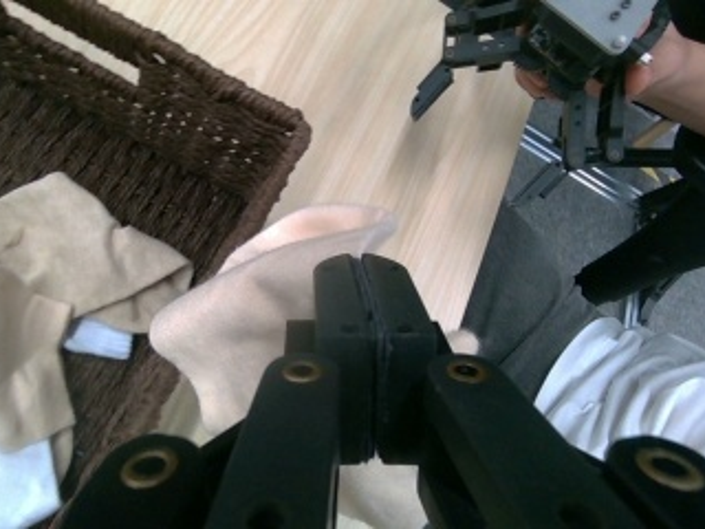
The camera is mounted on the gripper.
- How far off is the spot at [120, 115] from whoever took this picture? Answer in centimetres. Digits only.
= 28.2
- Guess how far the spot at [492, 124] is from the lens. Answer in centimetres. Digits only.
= 45.0
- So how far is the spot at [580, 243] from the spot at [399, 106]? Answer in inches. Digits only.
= 43.5
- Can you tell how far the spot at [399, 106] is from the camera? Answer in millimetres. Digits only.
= 415
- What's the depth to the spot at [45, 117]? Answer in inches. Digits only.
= 11.6
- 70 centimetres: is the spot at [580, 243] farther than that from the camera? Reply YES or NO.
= YES
